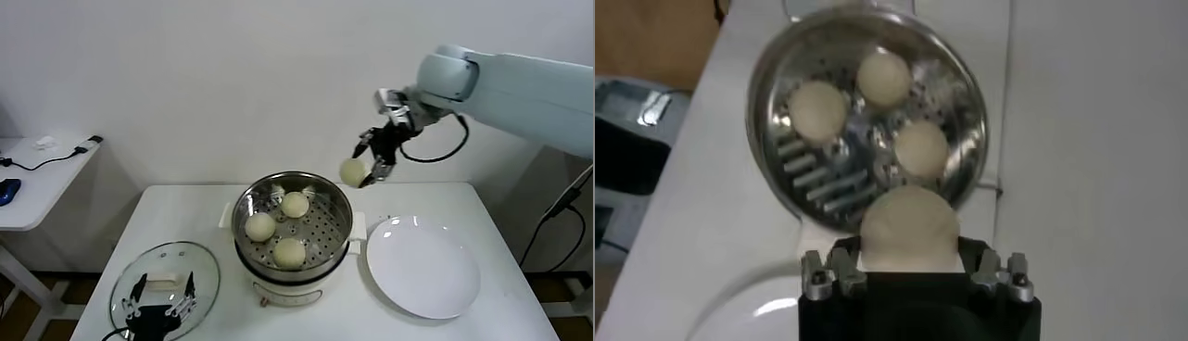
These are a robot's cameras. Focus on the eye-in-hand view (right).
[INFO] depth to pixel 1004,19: 29 in
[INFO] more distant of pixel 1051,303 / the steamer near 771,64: Pixel 1051,303
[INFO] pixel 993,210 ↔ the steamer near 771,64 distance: 19 in
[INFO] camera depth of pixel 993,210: 24 in
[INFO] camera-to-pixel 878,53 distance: 17 in
